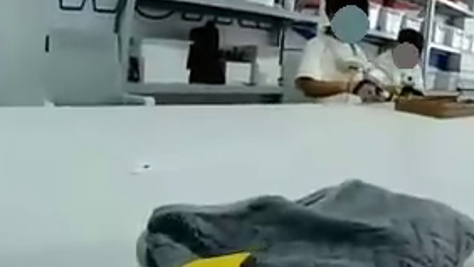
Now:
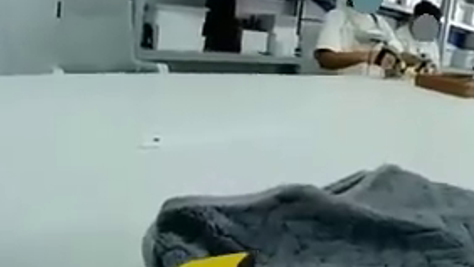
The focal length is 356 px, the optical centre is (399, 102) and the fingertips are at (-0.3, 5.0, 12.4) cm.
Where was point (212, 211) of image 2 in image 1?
[194, 217]
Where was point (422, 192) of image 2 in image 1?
[379, 201]
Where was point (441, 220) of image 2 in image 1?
[390, 222]
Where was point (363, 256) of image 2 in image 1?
[319, 251]
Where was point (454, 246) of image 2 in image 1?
[400, 242]
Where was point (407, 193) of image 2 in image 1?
[366, 202]
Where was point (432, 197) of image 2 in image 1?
[387, 204]
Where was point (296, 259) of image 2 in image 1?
[263, 254]
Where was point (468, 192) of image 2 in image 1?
[423, 200]
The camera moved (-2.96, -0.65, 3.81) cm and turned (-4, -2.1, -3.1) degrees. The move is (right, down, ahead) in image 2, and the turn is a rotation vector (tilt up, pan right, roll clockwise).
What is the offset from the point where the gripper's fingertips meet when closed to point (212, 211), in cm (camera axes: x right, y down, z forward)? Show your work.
Match in image 1: (194, 217)
Lens distortion: too large to triangulate
Estimated depth ≈ 17.6 cm
Right of the camera ≈ -10.6 cm
Down from the camera ≈ 6.3 cm
From the fingertips = (right, down, depth) - fingertips = (-10.6, 6.3, 17.6) - (-0.3, 5.0, 12.4) = (-10.3, 1.3, 5.2) cm
Between the fingers? no
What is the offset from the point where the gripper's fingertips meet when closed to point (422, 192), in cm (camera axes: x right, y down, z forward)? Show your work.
Match in image 1: (379, 201)
Lens distortion: small
Without the rotation = (379, 201) rotated by (4, 2.1, 3.1) degrees = (388, 174)
Shift in x = 388 - 422 = -34 px
Pixels from centre = 388 - 399 = -11 px
Depth = (focal length × move right - pixels from centre × move ahead) / shift = (356 × (-2.96) - (-11) × 3.81) / (-34) = (-1053.76 - (-41.91)) / (-34) = -1011.85 / (-34) = 29.8 cm
Right of the camera ≈ 2.0 cm
Down from the camera ≈ 7.7 cm
From the fingertips = (right, down, depth) - fingertips = (2.0, 7.7, 29.8) - (-0.3, 5.0, 12.4) = (2.3, 2.7, 17.4) cm
Between the fingers? no
